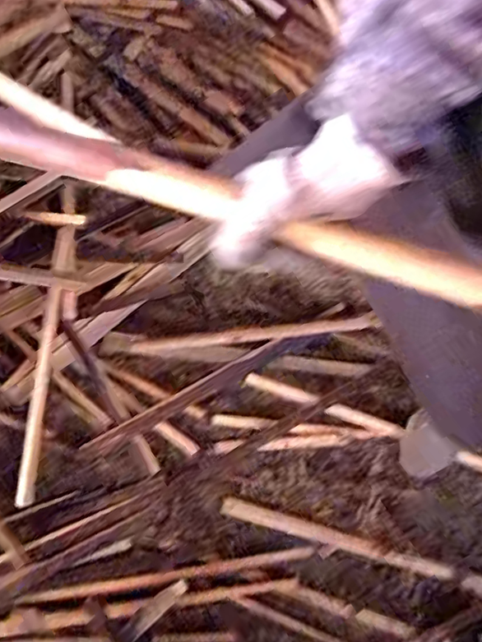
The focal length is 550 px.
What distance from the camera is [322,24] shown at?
1009mm

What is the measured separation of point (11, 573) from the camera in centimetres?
90.9

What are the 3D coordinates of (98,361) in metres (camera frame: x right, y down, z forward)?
(-0.261, 0.072, 0.982)

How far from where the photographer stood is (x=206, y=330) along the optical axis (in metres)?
1.01

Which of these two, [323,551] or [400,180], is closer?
[400,180]

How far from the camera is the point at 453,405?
1.01m

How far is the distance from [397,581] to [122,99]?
101.5 centimetres

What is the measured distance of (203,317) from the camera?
3.356ft

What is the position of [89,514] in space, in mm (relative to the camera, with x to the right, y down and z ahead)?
(-263, 330, 939)

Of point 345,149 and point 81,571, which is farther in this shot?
point 81,571

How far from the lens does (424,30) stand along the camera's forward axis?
0.31 m

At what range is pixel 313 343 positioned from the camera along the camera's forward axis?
996 millimetres

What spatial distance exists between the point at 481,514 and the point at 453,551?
3.17 inches

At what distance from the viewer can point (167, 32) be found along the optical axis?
1.07 m

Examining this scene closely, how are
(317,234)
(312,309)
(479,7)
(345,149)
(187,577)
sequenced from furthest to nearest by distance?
1. (312,309)
2. (187,577)
3. (317,234)
4. (345,149)
5. (479,7)

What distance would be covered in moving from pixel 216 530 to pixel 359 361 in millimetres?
382

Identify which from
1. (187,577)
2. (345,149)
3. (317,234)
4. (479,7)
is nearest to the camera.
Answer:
(479,7)

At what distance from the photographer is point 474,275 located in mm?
401

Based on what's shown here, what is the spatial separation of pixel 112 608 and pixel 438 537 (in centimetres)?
54.6

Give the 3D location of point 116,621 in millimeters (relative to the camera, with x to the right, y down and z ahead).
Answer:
(-203, 481, 888)

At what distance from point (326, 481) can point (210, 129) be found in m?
0.69

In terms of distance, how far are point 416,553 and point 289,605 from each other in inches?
8.88

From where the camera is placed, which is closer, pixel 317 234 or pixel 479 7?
pixel 479 7
